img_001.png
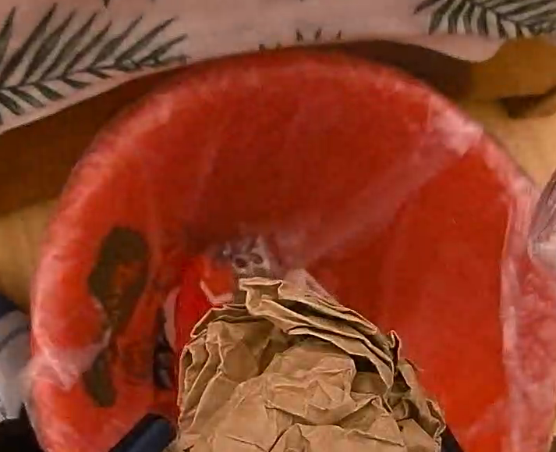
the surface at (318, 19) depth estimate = 20.5 cm.
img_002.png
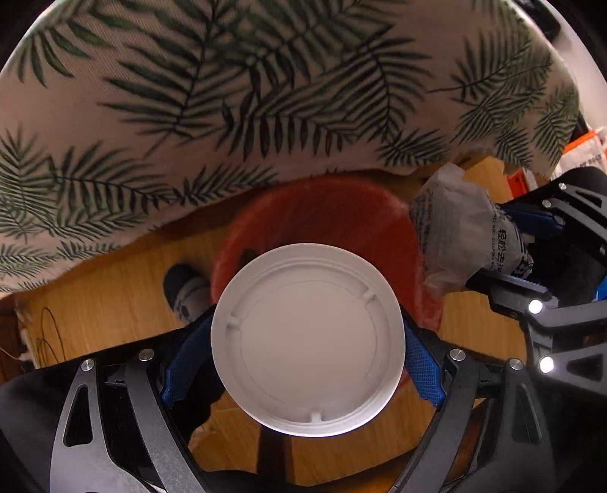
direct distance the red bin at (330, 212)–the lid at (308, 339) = 26.2 cm.
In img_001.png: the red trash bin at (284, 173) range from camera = 34.4 cm.
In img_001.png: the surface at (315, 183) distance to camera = 35.1 cm.
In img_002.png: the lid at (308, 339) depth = 10.1 cm.
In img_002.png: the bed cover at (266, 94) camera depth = 11.6 cm.
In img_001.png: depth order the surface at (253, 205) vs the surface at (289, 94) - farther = The surface at (253, 205).
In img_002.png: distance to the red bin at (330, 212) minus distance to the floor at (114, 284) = -15.4 cm.
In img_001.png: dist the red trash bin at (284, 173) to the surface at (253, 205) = 5.5 cm.
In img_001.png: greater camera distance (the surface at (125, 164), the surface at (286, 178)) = The surface at (286, 178).
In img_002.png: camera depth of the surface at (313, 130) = 16.9 cm.
